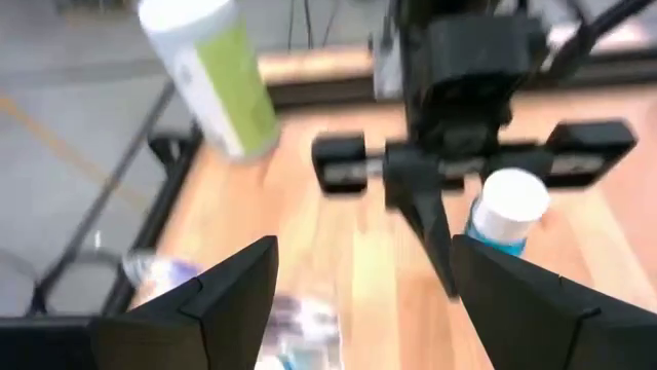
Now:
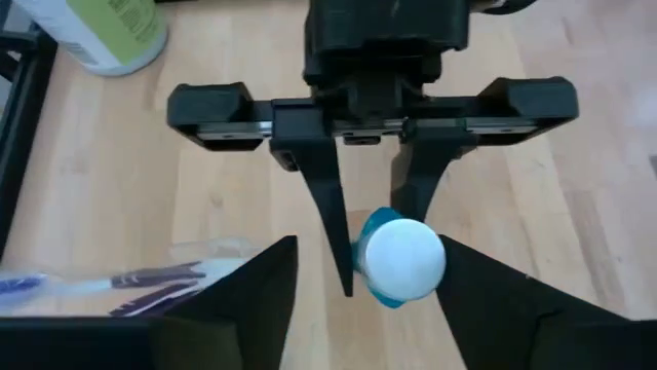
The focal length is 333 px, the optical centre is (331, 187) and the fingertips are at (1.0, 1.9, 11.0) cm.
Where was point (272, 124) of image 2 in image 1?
[384, 161]
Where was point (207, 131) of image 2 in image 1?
[333, 170]
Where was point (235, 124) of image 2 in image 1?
[355, 164]
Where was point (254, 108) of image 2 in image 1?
[366, 154]
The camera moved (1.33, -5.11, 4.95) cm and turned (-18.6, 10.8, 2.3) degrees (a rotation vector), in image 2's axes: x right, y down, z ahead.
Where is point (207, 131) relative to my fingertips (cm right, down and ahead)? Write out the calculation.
In image 1: (333, 170)
Lens distortion: small
With the camera's turn undone = (333, 170) rotated by (18.6, -10.8, -2.3) degrees = (264, 55)
Parallax in y = 55 - 131 = -76 px
Pixels from centre = 55 - 187 = -132 px
Depth = (focal length · move down - pixels from centre · move ahead) / parallax = (333 · (-5.11) - (-132) · 4.95) / (-76) = (-1701.63 - (-653.4)) / (-76) = -1048.23 / (-76) = 13.8 cm
Right of the camera = (x - centre x) · depth / focal length = (207 - 331) · 13.8 / 333 = -5.1 cm
Down from the camera = (y - centre y) · depth / focal length = (131 - 187) · 13.8 / 333 = -2.3 cm
Offset = (right, down, depth) - fingertips = (-5.1, -2.3, 13.8) - (1.0, 1.9, 11.0) = (-6.1, -4.2, 2.8) cm
Is that point where the fingertips would close? no
